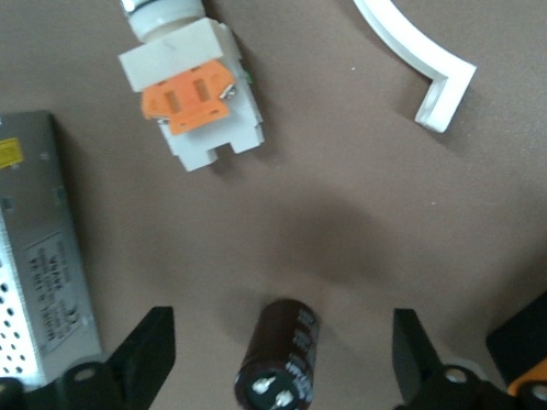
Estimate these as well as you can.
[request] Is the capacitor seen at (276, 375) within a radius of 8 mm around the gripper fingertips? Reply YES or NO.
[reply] NO
